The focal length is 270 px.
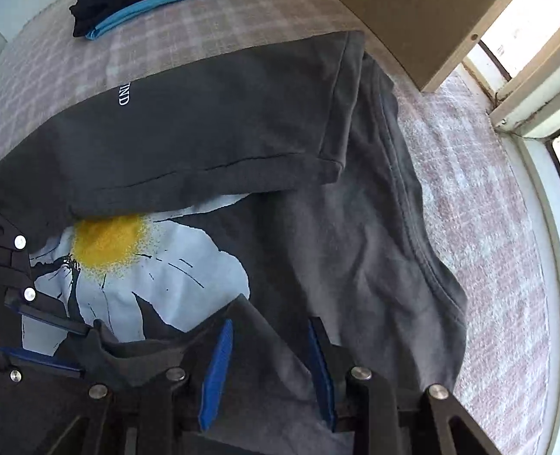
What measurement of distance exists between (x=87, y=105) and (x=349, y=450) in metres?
0.299

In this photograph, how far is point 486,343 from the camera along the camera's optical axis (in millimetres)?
135

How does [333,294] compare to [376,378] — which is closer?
[376,378]

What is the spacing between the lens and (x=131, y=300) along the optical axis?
0.434ft

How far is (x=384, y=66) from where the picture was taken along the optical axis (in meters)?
0.189

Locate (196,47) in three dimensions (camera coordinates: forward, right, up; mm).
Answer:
(192, -71, 165)

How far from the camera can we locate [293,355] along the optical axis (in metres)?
0.125

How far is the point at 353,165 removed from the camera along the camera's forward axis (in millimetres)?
153

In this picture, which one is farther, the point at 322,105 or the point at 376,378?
the point at 322,105

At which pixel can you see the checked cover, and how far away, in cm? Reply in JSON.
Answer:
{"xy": [482, 208], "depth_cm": 16.0}

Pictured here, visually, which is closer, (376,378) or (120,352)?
(376,378)

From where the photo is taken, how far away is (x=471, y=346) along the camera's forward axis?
13.5cm

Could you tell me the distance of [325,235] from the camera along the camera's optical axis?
14.3 centimetres

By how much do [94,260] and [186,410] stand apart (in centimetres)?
12.5

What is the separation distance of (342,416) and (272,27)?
0.923 ft

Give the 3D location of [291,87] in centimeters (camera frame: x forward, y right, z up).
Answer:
(15.1, 0.8, 8.8)

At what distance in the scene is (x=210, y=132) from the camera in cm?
14.5

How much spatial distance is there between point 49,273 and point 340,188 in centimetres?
20.7
